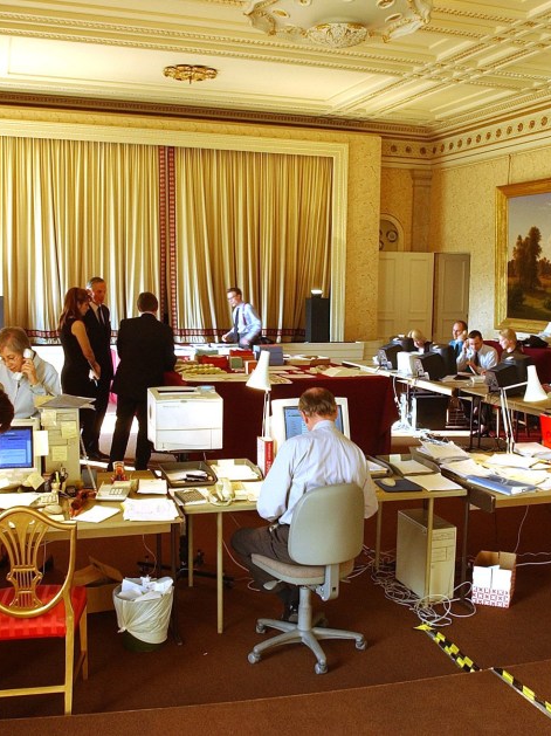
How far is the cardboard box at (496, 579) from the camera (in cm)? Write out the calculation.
Opposite edges: (493, 551), (493, 607)
Real size: about 33.3 cm
Size in pixels = 607 - 551 = 56 px
Focal length: about 800 px
Depth = focal length * real size / size in pixels = 800 * 33.3 / 56 = 475.7 cm
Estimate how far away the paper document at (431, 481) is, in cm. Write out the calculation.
Opposite edges: (406, 478), (462, 487)
Real size: about 34.6 cm
Size in pixels = sqrt((462 - 406)^2 + (487 - 478)^2) = 57 px
Depth = focal length * real size / size in pixels = 800 * 34.6 / 57 = 485.6 cm
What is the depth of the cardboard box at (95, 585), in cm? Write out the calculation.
Opposite edges: (91, 557), (91, 614)
Real size: about 31.2 cm
Size in pixels = 614 - 557 = 57 px
Depth = focal length * real size / size in pixels = 800 * 31.2 / 57 = 437.9 cm
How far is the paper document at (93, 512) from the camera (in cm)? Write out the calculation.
Opposite edges: (72, 519), (120, 510)
Real size: about 24.9 cm
Size in pixels = sqrt((120 - 72)^2 + (519 - 510)^2) = 49 px
Depth = focal length * real size / size in pixels = 800 * 24.9 / 49 = 406.5 cm
